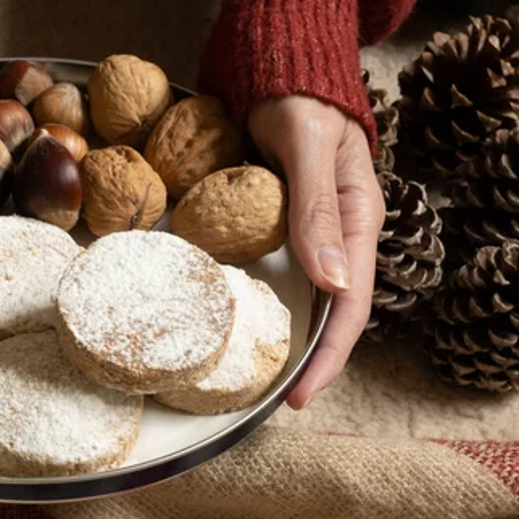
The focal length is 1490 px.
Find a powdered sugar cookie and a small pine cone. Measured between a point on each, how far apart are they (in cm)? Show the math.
Powdered sugar cookie: pixel (144, 311), depth ≈ 47.8 cm
Small pine cone: pixel (403, 258), depth ≈ 59.4 cm
Difference in the image plane ≈ 10.9 cm
Depth difference = 59.4 - 47.8 = 11.6 cm
Distance = sqrt(difference in the image plane^2 + depth difference^2) = sqrt(10.9^2 + 11.6^2) = 15.9 cm
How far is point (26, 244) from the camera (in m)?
0.52
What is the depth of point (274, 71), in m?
0.56
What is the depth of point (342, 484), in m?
0.51
